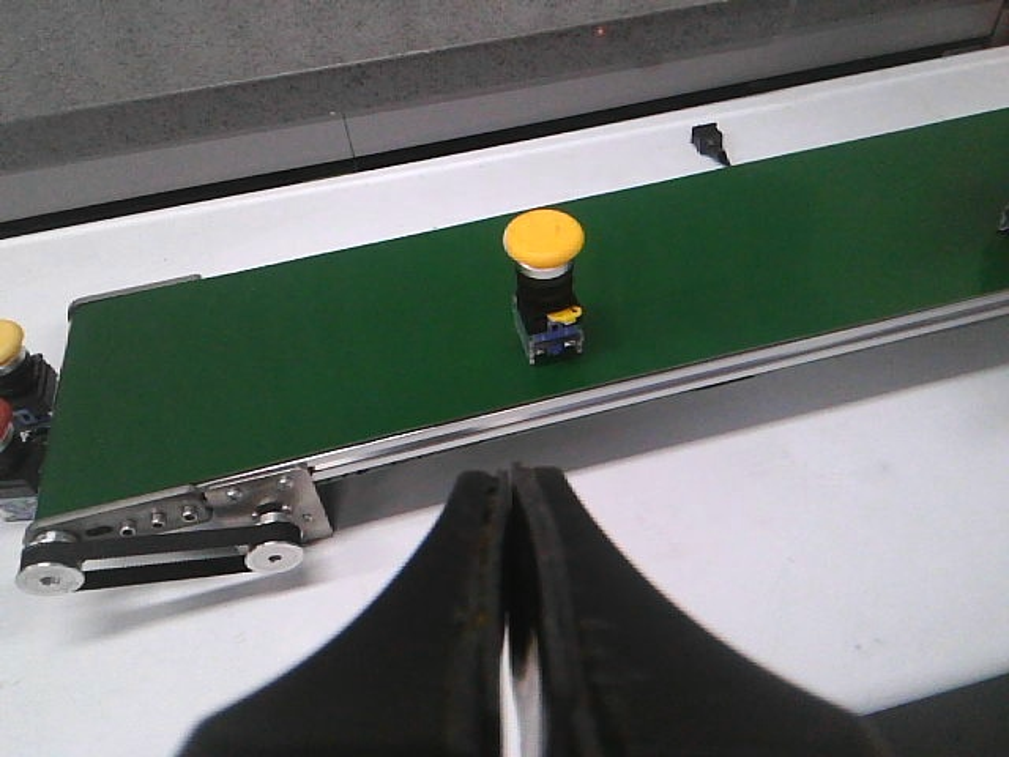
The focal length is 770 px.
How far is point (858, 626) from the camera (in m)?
0.37
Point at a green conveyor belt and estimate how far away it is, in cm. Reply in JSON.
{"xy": [205, 379], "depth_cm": 41.5}
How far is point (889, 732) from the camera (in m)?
0.34
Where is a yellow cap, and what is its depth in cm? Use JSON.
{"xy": [544, 237], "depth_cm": 35.9}
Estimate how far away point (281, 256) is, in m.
0.58
